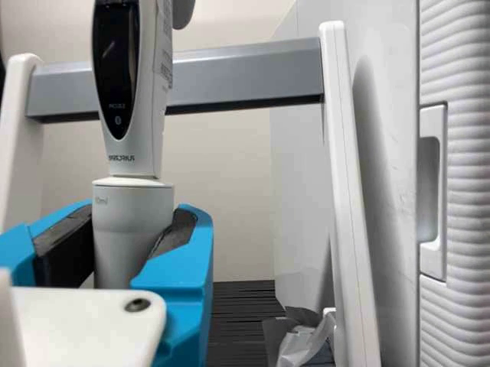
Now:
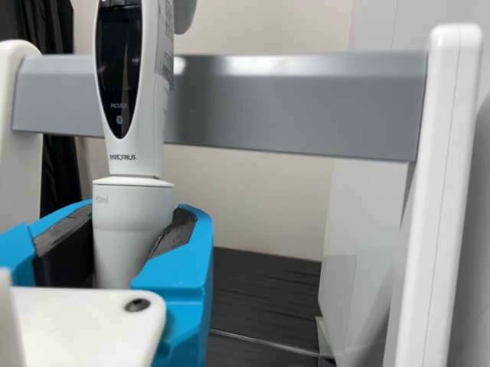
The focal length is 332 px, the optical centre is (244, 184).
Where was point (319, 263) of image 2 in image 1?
[272, 280]
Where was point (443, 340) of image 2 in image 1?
[358, 189]
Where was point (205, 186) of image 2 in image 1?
hidden
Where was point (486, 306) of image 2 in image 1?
[382, 183]
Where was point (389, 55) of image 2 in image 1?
[298, 40]
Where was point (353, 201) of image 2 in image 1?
[292, 189]
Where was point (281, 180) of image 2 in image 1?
[227, 215]
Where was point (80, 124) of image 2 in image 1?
[90, 106]
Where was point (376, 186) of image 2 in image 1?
[307, 164]
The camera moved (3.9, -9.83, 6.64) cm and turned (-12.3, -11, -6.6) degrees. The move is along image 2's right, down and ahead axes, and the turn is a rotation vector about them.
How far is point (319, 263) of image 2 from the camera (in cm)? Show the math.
Same point in image 1: (272, 280)
Lens distortion: small
Without the rotation = (272, 280) rotated by (12.3, 11, 6.6) degrees = (328, 214)
Parallax in y = 214 − 263 = -49 px
Pixels from centre = 214 − 184 = 30 px
Depth = (focal length × move down − pixels from centre × move ahead) / parallax = (332 × (-9.83) − 30 × 6.64) / (-49) = (-3263.56 − 199.2) / (-49) = -3462.76 / (-49) = 70.7 cm
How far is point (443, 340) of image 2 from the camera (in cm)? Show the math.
Same point in image 1: (358, 189)
Lens distortion: small
Without the rotation = (358, 189) rotated by (12.3, 11, 6.6) degrees = (441, 133)
Parallax in y = 133 − 340 = -207 px
Pixels from centre = 133 − 184 = -51 px
Depth = (focal length × move down − pixels from centre × move ahead) / parallax = (332 × (-9.83) − (-51) × 6.64) / (-207) = (-3263.56 − (-338.64)) / (-207) = -2924.92 / (-207) = 14.1 cm
